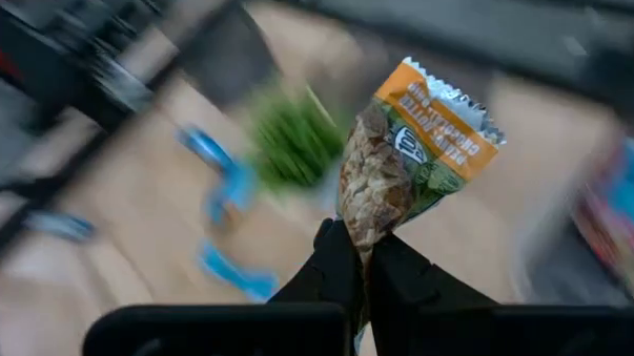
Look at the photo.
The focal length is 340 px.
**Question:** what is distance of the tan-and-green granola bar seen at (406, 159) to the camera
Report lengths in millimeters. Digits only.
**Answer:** 90

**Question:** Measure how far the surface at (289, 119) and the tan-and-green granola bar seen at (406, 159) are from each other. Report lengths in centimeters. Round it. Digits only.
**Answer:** 25

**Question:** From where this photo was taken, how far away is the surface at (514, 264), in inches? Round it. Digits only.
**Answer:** 13

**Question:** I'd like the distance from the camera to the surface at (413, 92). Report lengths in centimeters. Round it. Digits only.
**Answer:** 9

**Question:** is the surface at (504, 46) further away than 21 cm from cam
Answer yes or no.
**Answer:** yes

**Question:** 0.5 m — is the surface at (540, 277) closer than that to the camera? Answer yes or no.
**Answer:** yes

